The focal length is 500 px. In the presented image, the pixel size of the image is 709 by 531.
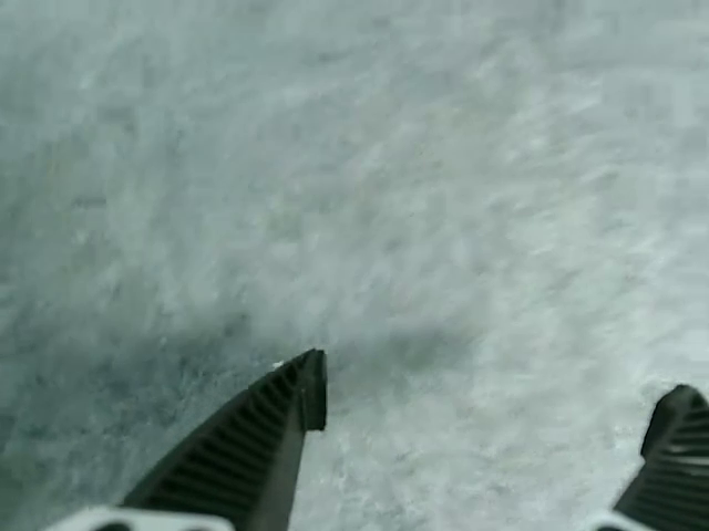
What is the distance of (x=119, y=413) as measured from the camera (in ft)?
0.490

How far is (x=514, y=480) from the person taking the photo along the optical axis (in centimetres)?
16.0

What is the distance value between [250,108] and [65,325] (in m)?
0.084

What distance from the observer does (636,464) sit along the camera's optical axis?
16.4 cm

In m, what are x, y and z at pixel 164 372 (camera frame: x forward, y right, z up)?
(0.150, -0.061, -0.032)

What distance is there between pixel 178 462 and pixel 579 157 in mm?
142

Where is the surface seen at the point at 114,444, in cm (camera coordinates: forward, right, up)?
(14.9, -7.5, -5.3)

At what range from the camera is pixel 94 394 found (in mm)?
149

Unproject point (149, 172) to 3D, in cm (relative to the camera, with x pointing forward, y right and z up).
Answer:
(14.8, -6.5, 2.8)

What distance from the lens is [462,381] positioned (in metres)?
0.158

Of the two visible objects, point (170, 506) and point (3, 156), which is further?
point (3, 156)

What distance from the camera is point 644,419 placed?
0.164m

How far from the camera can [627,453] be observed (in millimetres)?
163

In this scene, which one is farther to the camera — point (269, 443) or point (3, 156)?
point (3, 156)

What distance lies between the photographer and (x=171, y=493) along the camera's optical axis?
0.258ft

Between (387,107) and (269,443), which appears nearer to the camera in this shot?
(269,443)

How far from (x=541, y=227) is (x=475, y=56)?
0.057 m

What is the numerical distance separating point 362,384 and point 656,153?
12.0 cm

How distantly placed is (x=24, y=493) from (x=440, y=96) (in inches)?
6.83

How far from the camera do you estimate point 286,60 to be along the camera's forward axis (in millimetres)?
152

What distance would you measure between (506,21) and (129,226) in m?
0.131
